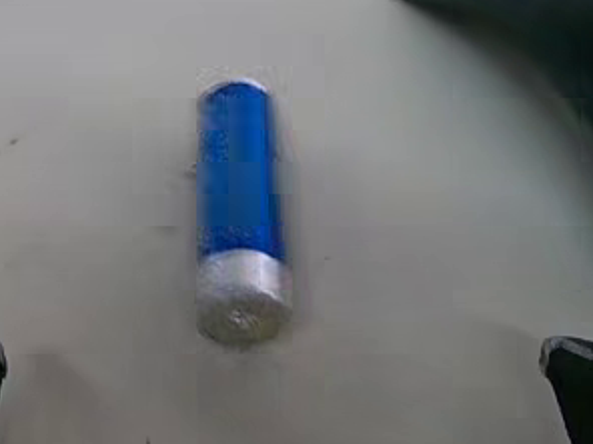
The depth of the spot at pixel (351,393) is 106 mm.
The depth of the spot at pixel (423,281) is 119 mm.
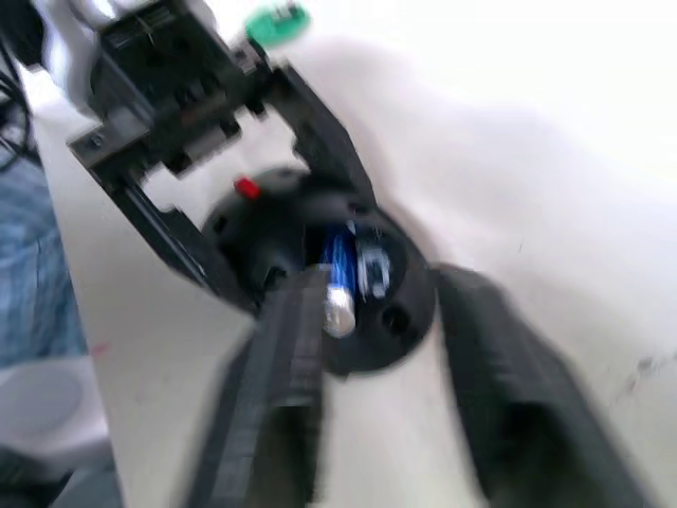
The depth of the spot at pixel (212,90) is 156 mm.
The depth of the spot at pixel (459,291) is 79 mm.
